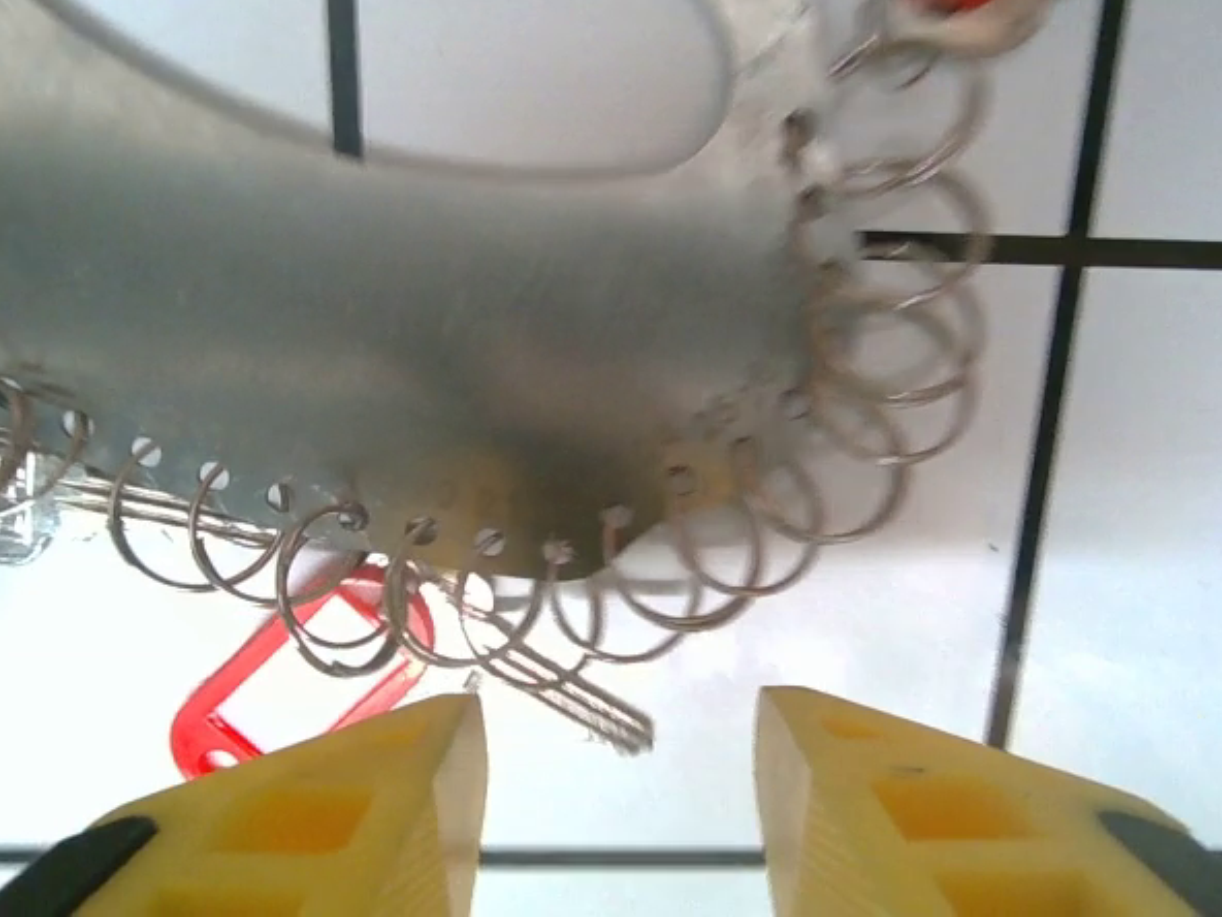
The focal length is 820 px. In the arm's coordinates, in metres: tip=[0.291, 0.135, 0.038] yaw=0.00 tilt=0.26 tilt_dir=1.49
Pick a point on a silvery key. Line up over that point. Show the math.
Silvery key: at (583, 694)
Going straight down, the gripper lands at: (613, 614)
Error right in the picture: about -0.005 m
Error up in the picture: about -0.014 m
Picture right, in the arm's axes = (cos(yaw), sin(yaw)) = (cos(0.00), sin(0.00)) = (1.000, 0.000)
Picture up, in the arm's axes = (-sin(yaw), cos(yaw)) = (0.000, 1.000)
Move = error right * picture right + error up * picture up = -0.005 * (1.000, 0.000) + (-0.014) * (0.000, 1.000) = (-0.005, -0.014) m
Goal = tip + move = (0.291, 0.135) + (-0.005, -0.014) = (0.286, 0.121) m
Distance to move = sqrt((-0.005)^2 + (-0.014)^2) = 0.015 m
Lined up before the move (within 0.02 m)? 0.015 < 0.02, so yes
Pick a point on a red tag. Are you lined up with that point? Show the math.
Red tag: at (283, 680)
Going straight down, the gripper lands at: (613, 614)
Error right in the picture: about -0.051 m
Error up in the picture: about -0.010 m
Picture right, in the arm's axes = (cos(yaw), sin(yaw)) = (cos(0.00), sin(0.00)) = (1.000, 0.000)
Picture up, in the arm's axes = (-sin(yaw), cos(yaw)) = (0.000, 1.000)
Move = error right * picture right + error up * picture up = -0.051 * (1.000, 0.000) + (-0.010) * (0.000, 1.000) = (-0.051, -0.010) m
Goal = tip + move = (0.291, 0.135) + (-0.051, -0.010) = (0.240, 0.125) m
Distance to move = sqrt((-0.051)^2 + (-0.010)^2) = 0.052 m
Lined up (within 0.02 m)? 0.052 >= 0.02, so no
